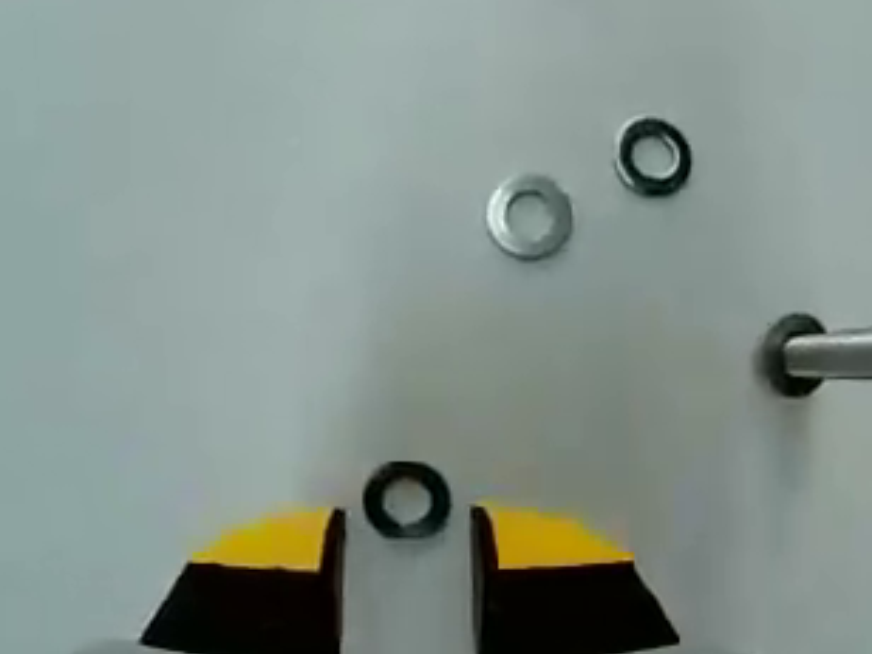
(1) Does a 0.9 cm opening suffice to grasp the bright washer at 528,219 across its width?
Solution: No
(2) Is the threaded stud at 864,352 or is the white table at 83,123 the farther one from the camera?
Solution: Looking at the threaded stud at 864,352 and the white table at 83,123, the one further back is the white table.
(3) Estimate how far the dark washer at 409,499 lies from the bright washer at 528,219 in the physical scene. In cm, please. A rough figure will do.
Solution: The vector from the bright washer at 528,219 to the dark washer at 409,499 has a length of 7 cm.
